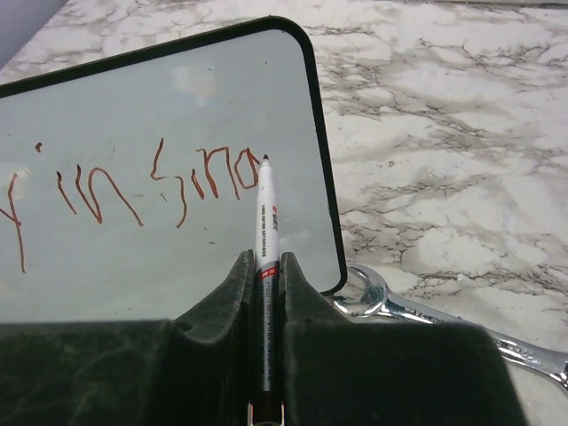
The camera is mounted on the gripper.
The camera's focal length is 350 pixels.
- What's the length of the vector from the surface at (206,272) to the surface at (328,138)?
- 0.215 m.
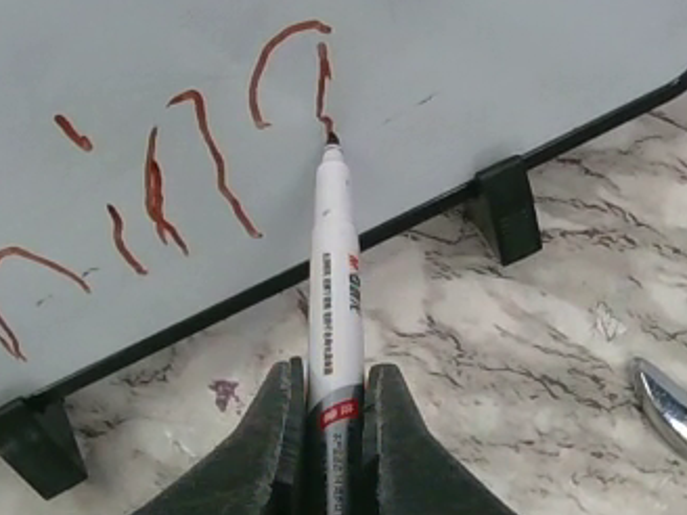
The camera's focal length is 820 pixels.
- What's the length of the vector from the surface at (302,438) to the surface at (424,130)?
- 0.111 m.
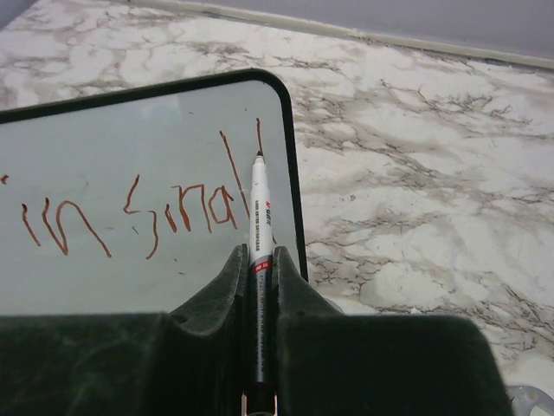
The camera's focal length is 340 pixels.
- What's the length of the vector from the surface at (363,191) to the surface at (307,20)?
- 0.352 m.
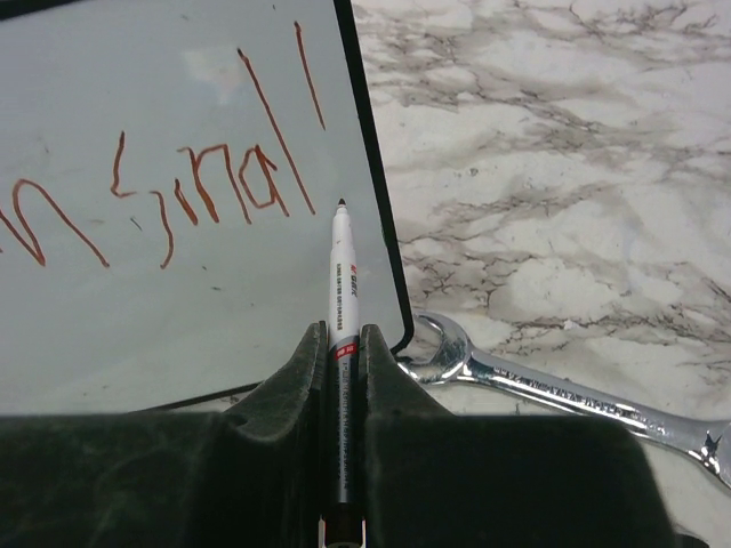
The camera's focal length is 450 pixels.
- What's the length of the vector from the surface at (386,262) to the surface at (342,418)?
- 0.126 m.
